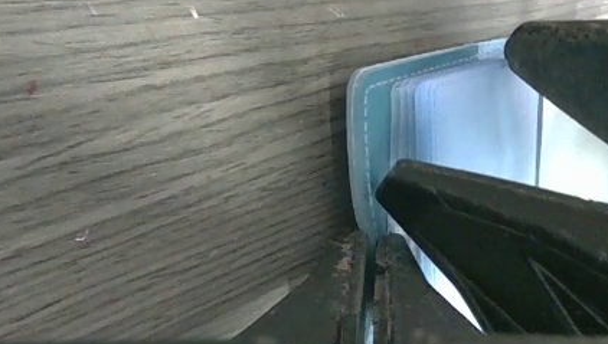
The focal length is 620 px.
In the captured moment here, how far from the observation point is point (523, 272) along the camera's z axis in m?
0.110

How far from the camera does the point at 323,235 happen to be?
0.485 ft

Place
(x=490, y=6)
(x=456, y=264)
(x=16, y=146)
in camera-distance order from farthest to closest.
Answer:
(x=490, y=6), (x=456, y=264), (x=16, y=146)

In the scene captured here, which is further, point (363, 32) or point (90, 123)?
point (363, 32)

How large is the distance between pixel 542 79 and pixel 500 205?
67 millimetres

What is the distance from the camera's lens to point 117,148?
0.108 meters

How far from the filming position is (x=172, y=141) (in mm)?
115

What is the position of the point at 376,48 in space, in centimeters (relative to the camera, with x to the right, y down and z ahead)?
(1.8, -2.9, 14.6)

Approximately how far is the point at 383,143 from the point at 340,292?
0.176 feet

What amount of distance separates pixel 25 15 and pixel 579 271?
0.309 ft

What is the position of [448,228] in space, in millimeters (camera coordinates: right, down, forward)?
(29, 11, 121)

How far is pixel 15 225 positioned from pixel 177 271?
32 millimetres

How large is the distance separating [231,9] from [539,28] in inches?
3.31

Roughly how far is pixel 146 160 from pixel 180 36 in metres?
0.022

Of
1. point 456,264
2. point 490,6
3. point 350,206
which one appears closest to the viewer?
point 456,264

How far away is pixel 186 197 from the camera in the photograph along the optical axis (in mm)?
120

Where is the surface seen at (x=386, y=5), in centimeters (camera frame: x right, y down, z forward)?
(2.0, -3.9, 14.5)

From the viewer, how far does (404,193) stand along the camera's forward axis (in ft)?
0.417

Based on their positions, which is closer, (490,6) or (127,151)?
(127,151)

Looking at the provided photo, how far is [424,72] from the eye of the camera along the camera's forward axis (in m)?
0.152

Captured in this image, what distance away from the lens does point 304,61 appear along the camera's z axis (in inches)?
5.20

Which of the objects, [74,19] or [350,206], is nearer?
[74,19]

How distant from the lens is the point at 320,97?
0.450ft
